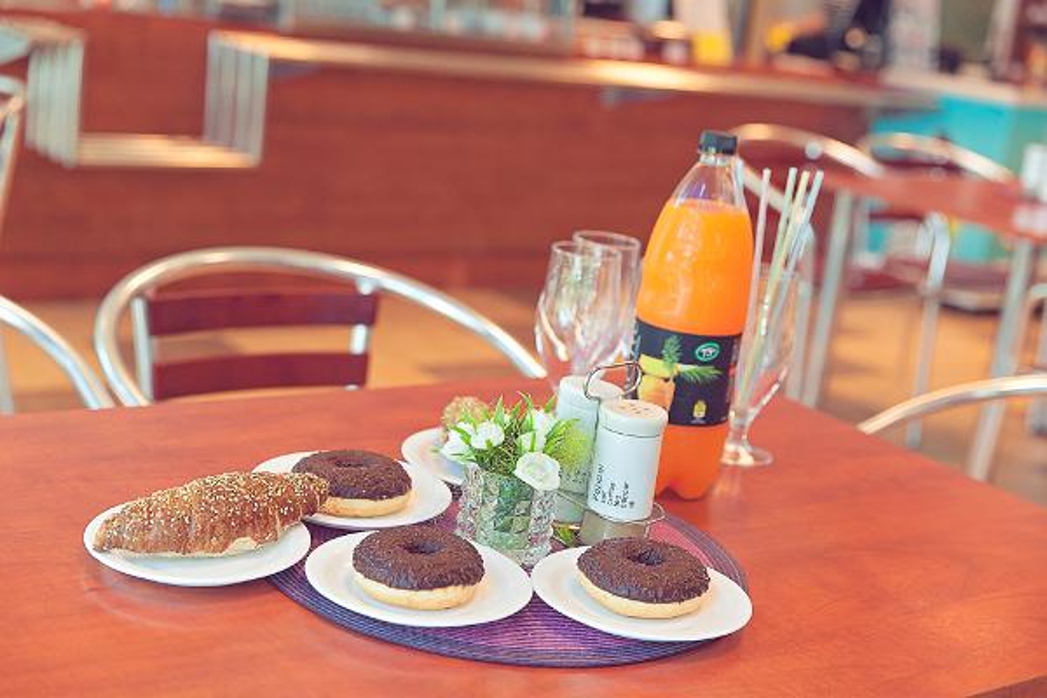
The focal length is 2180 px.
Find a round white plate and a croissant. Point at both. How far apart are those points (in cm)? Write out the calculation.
Round white plate: at (477, 611), depth ~ 159.9 cm
Croissant: at (213, 515), depth ~ 162.7 cm
Offset across the image ~ 20.9 cm
Depth offset = 162.7 - 159.9 = 2.8 cm
Distance = sqrt(offset across the image**2 + depth offset**2) = sqrt(20.9**2 + 2.8**2) = 21.1 cm
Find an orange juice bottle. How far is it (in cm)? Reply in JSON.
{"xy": [693, 313], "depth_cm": 187.9}
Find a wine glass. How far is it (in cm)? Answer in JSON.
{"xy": [761, 365], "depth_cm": 204.4}
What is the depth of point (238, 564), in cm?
163.3
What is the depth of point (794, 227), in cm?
199.1
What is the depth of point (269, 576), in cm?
163.5
